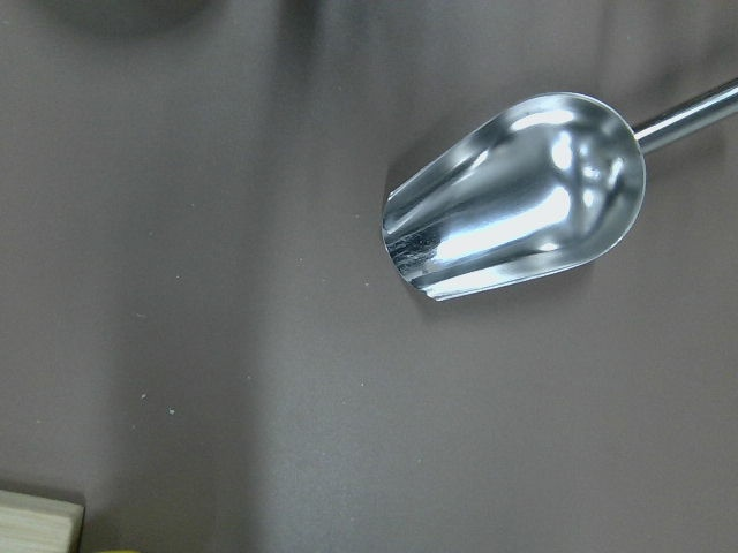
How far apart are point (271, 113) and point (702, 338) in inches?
12.18

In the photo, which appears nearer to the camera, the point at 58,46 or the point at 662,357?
the point at 58,46

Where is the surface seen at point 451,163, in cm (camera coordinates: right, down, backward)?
(4.7, -6.5, -31.1)

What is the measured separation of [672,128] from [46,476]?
0.426 metres

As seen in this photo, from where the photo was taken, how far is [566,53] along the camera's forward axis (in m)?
0.330

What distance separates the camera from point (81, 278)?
320 millimetres

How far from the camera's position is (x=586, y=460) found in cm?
34.5

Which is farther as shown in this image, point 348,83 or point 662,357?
point 662,357

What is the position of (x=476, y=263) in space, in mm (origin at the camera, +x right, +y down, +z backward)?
(64, -7, -319)

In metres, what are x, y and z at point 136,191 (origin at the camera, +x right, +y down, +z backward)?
(-0.140, -0.050, -0.319)

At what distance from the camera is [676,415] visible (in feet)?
1.141

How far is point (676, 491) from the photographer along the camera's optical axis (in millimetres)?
350

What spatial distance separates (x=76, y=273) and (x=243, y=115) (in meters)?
0.138

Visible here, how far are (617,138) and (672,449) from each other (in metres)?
0.206

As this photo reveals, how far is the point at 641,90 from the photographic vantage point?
0.335 metres

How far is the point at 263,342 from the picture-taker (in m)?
0.329

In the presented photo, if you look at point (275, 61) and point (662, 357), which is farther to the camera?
point (662, 357)

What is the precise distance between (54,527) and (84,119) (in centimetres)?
24.1

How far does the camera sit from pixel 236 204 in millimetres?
323

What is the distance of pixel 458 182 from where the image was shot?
0.312 meters

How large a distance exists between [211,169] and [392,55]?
0.425 feet
